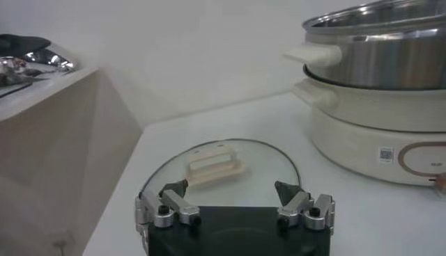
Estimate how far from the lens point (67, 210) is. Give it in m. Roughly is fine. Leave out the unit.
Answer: 0.85
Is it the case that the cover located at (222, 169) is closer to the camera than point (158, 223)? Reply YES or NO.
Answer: NO
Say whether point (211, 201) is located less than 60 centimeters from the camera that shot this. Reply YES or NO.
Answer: YES
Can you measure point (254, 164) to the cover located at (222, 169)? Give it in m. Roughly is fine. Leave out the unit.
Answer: 0.07
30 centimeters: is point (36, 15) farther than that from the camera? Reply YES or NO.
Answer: YES
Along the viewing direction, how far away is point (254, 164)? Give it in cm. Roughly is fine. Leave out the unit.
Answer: 43
